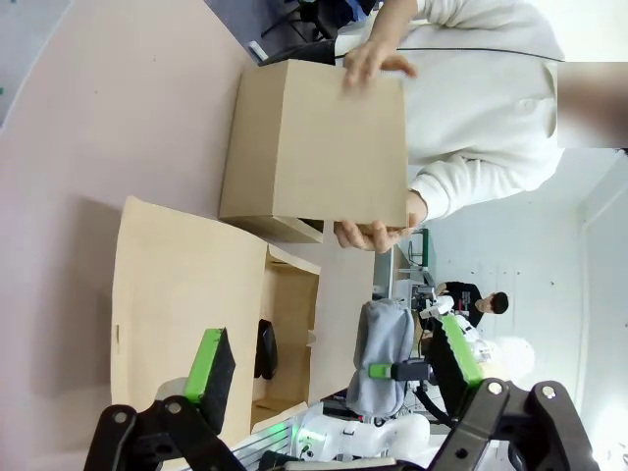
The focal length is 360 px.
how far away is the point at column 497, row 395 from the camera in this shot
9.1cm

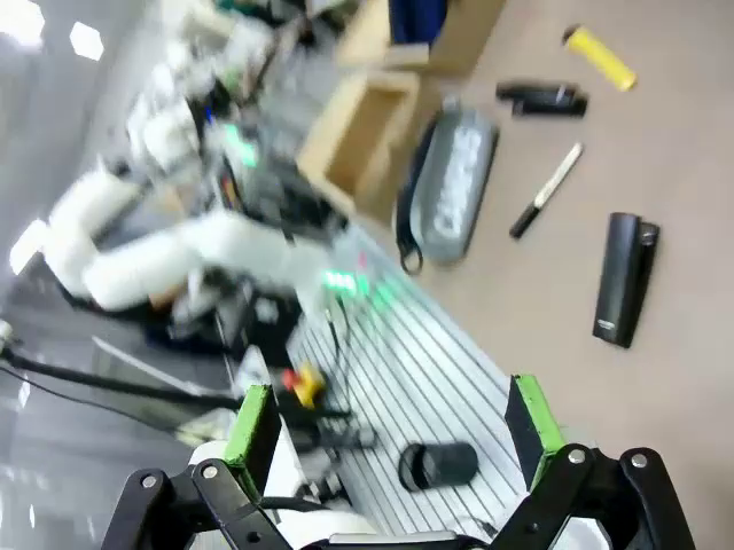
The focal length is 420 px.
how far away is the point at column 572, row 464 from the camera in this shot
9.2cm

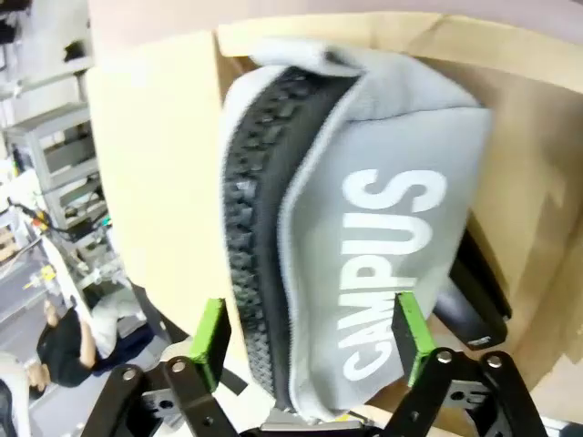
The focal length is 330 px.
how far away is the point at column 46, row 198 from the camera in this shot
133.7cm

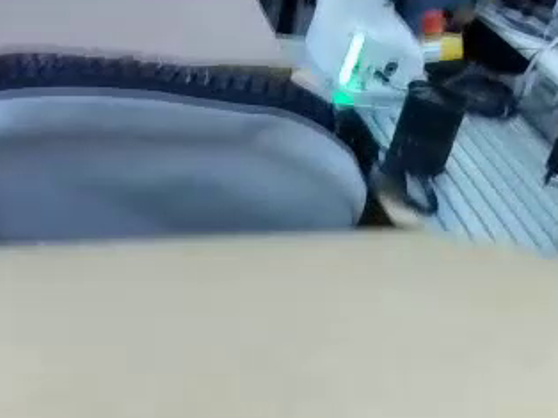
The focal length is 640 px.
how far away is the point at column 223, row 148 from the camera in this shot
26.4cm

